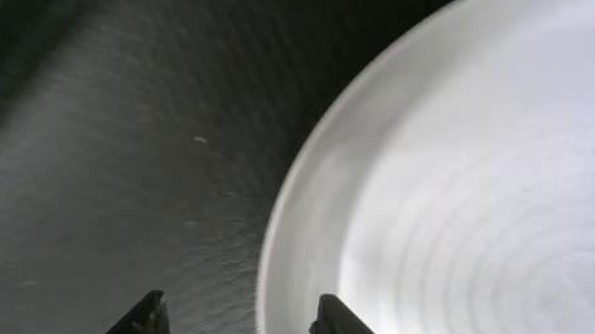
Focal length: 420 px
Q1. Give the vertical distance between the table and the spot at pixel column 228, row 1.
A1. 0.0 in.

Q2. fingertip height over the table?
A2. 1.9 in.

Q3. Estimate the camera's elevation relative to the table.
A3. 5.3 in.

